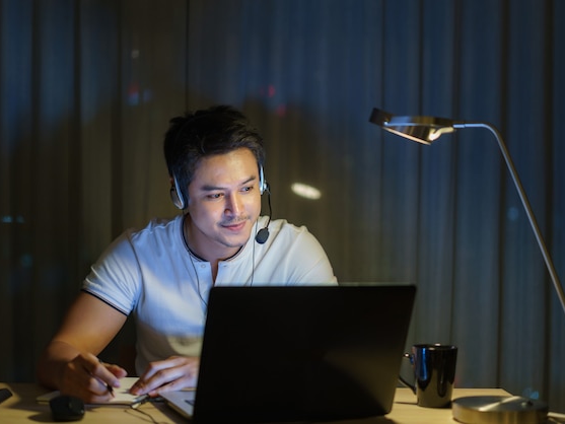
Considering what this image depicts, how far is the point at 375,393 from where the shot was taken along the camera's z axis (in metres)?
1.36

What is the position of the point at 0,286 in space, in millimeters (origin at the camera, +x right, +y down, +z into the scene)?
(-951, 251, 2468)

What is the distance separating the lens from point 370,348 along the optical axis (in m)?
1.31

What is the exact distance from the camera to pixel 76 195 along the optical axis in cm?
250

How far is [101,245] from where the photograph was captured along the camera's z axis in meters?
2.51

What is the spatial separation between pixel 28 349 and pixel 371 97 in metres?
1.46

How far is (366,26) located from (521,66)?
0.56 m

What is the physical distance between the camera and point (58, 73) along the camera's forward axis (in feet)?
8.13

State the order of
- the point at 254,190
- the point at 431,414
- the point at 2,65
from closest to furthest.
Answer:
the point at 431,414, the point at 254,190, the point at 2,65

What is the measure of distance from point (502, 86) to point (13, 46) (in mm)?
1679

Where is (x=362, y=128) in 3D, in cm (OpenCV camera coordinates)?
(28, -29, 254)

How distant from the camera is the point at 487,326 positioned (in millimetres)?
2553

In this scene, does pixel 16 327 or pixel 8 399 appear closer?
pixel 8 399

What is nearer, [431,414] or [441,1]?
[431,414]

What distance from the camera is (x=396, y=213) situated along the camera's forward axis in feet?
8.34

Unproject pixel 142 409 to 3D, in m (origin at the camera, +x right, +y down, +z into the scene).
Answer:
(-0.27, 0.39, 1.44)

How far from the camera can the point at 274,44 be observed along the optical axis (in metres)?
2.51

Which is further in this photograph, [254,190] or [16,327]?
[16,327]

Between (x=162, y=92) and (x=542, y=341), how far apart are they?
1.58m

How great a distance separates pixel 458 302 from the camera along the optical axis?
256 cm

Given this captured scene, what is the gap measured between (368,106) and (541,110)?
0.60m

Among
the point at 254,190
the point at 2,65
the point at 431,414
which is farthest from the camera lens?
the point at 2,65

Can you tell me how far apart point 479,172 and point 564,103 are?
38 centimetres
